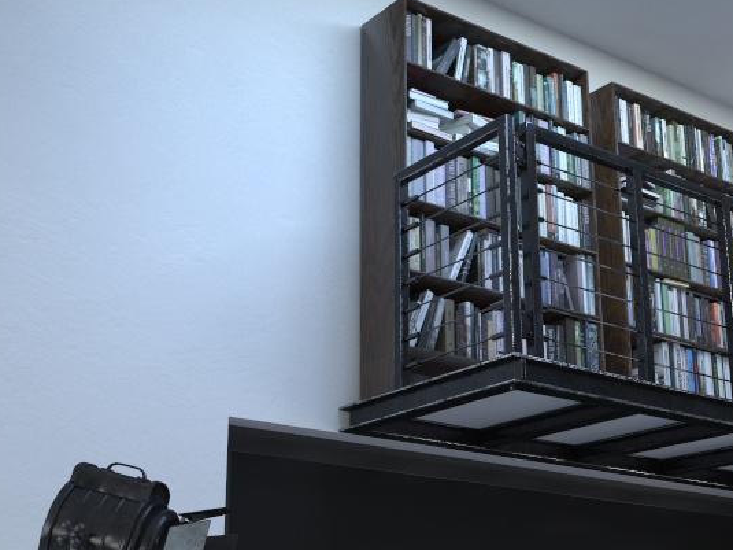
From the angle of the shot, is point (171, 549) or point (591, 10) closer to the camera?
point (171, 549)

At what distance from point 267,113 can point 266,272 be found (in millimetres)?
638

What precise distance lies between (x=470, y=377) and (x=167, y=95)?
1.51m

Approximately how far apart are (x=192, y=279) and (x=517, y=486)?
171 centimetres

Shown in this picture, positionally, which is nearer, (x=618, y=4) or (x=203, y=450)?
(x=203, y=450)

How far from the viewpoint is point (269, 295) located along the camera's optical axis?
4.43 m

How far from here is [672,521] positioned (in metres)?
5.58

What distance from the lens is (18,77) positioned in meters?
4.07

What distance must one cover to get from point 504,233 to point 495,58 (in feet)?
4.76

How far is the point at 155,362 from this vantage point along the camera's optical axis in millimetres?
4080

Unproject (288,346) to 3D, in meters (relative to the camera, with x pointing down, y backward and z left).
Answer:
(0.26, -4.42, 0.28)

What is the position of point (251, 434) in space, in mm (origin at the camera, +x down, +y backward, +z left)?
(572, -4357, 414)

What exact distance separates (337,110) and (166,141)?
0.82 metres

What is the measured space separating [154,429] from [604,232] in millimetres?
2311

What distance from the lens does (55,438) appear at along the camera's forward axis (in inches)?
150

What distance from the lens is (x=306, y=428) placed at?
173 inches

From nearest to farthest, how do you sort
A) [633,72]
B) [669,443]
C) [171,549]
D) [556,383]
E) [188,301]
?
[171,549], [556,383], [188,301], [669,443], [633,72]

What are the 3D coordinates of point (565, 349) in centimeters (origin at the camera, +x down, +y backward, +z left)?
(30, -492, -81)

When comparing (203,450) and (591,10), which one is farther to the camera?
(591,10)

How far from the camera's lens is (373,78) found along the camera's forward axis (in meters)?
4.90

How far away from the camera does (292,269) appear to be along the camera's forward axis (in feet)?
14.8

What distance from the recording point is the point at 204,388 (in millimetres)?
4164

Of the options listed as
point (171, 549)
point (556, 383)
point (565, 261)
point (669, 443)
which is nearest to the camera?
point (171, 549)
